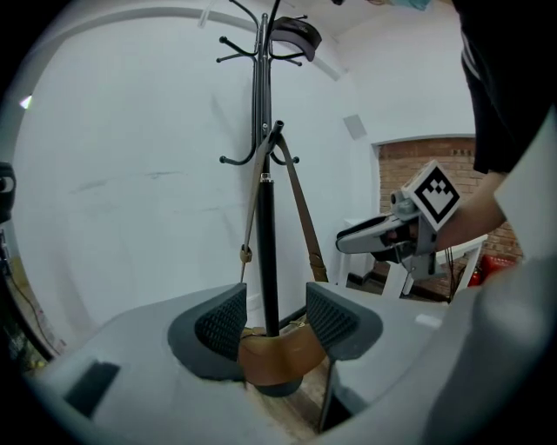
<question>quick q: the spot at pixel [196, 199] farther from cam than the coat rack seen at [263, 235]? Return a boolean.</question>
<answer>true</answer>
